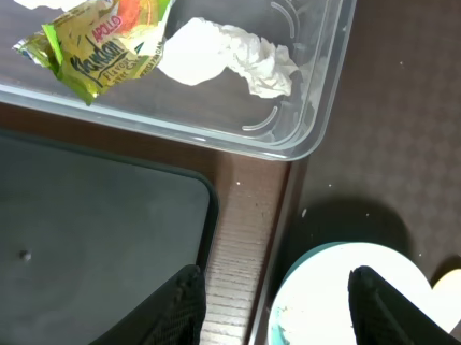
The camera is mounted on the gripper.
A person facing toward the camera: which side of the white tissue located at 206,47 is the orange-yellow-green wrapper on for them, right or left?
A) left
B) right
B
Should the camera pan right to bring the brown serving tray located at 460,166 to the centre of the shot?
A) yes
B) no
A
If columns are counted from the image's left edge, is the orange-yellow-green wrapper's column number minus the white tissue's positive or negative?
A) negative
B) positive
A
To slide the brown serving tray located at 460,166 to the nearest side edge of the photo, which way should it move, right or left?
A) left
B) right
B
